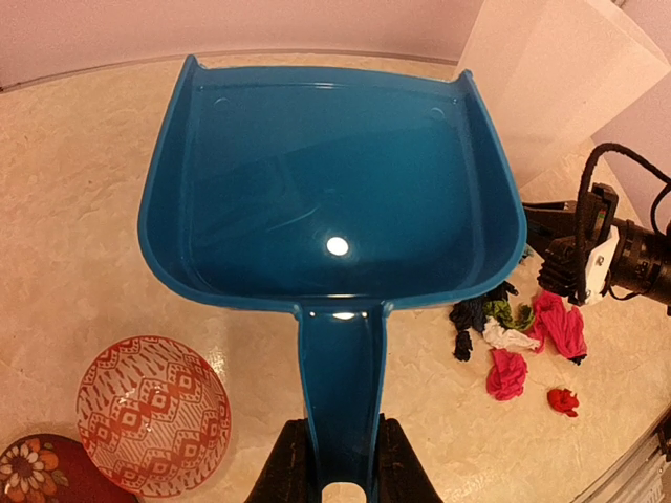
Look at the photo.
Query: How far away does the spot at pixel (141, 304) sit from the point where this was shot? Reply in plain English.
Result: The z-distance from the camera to the spot at pixel (141, 304) is 30.5 cm.
Query: Of the spot at pixel (365, 58) and the patterned bowl @ (152, 414), which one is farther from the camera? Reply in plain English.
Result: Out of the patterned bowl @ (152, 414) and the spot at pixel (365, 58), the one further from the camera is the spot at pixel (365, 58).
Query: camera to the spot at pixel (216, 340) distance pls
Reply in plain English.
Result: The spot at pixel (216, 340) appears at a camera distance of 30.9 cm.
Query: Report the depth value at the spot at pixel (109, 124). Reply in plain English.
Result: The spot at pixel (109, 124) sits 38.3 cm from the camera.
Query: Which has the larger depth value, the spot at pixel (446, 487) or the spot at pixel (208, 146)? Reply in plain English.
Result: Depth comparison of the spot at pixel (446, 487) and the spot at pixel (208, 146): the farther is the spot at pixel (446, 487).
Query: Tell me the distance between the spot at pixel (517, 24) and the spot at pixel (446, 487). Reply in plain English.
Result: The segment joining the spot at pixel (517, 24) and the spot at pixel (446, 487) has a length of 44.5 cm.
Query: What's the 3D distance the spot at pixel (216, 340) to the patterned bowl @ (152, 414)? Reply in plain English.
Result: The distance from the spot at pixel (216, 340) to the patterned bowl @ (152, 414) is 8.8 cm.
Query: From where this photo was taken, how far away is the spot at pixel (517, 24)? Reply in plain English.
Result: The distance from the camera to the spot at pixel (517, 24) comes out to 27.9 cm.
